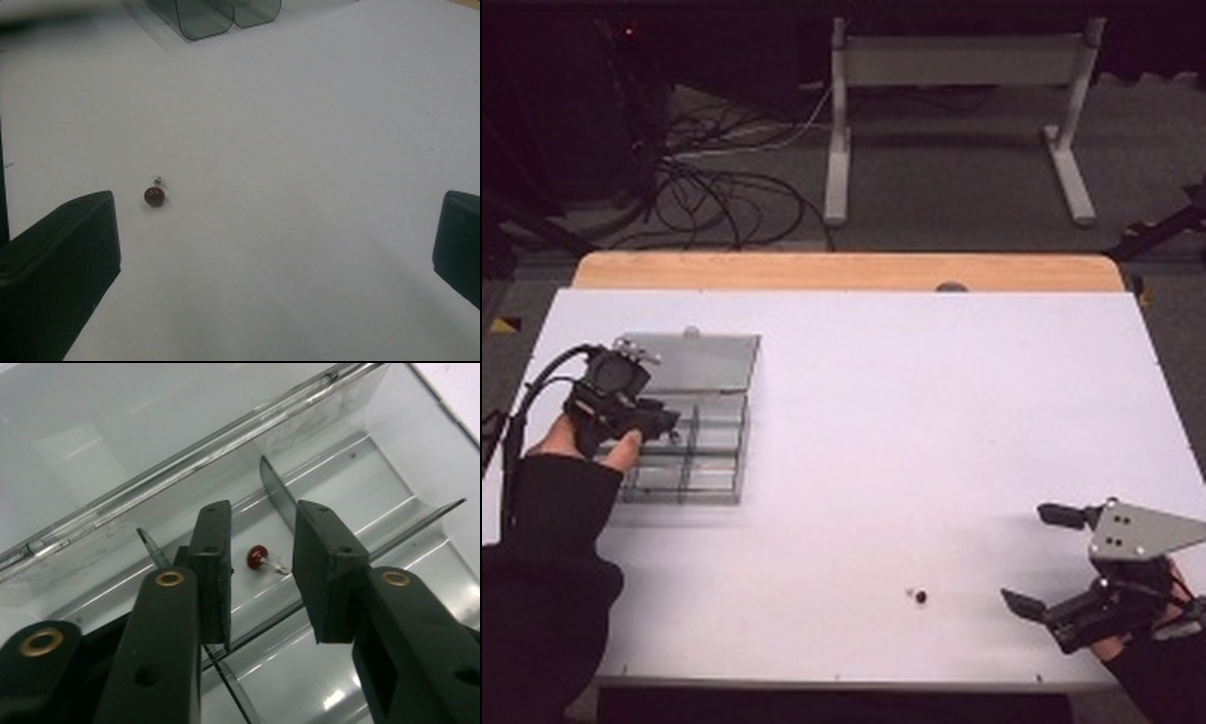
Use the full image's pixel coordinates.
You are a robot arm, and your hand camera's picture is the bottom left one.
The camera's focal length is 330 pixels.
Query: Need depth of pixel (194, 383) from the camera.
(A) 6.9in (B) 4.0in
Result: A
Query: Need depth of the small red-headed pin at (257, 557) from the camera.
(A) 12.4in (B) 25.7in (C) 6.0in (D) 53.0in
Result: C
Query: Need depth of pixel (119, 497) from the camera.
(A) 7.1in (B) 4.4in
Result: B
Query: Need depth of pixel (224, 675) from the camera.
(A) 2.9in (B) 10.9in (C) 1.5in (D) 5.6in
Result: D
